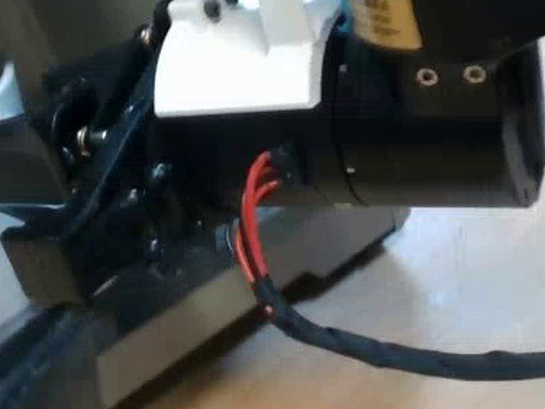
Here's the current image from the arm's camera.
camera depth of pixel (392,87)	220 millimeters
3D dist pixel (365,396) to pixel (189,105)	203 millimeters
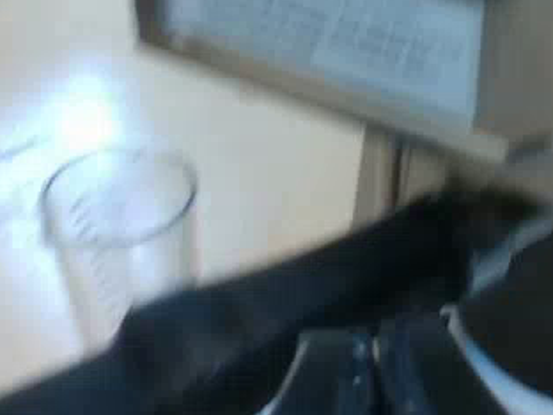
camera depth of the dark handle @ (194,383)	207 millimeters
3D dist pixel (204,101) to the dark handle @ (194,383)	403 millimeters
